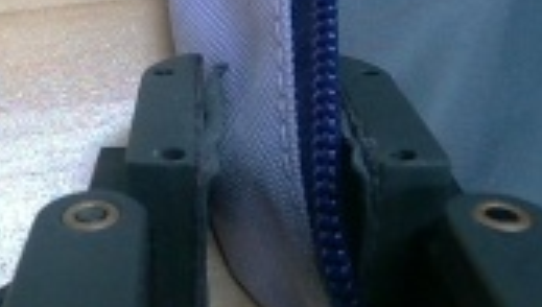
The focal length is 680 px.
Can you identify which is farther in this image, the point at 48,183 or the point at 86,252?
the point at 48,183

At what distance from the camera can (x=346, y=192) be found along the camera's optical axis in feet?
0.257

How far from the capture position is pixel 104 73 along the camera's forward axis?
111mm

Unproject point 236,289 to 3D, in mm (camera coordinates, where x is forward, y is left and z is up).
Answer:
(104, 5, -21)

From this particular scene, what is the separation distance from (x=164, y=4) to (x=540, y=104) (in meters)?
0.067

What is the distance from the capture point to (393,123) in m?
0.081

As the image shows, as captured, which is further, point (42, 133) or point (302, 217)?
point (42, 133)

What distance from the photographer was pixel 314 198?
0.251 feet

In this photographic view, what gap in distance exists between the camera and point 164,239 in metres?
0.075

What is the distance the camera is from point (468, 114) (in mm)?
111

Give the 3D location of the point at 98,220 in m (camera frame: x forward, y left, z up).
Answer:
(0.070, 0.018, -0.007)

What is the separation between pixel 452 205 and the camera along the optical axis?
7.5 cm

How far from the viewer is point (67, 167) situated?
10.4 centimetres

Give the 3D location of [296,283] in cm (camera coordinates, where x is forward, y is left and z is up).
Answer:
(8.4, -0.3, -1.6)

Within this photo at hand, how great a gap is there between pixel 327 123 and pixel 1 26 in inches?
2.45

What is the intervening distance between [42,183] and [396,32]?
0.201 feet

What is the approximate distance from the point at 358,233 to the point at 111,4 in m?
0.063

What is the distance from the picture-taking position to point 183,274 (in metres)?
0.076

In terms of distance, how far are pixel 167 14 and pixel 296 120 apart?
52 millimetres
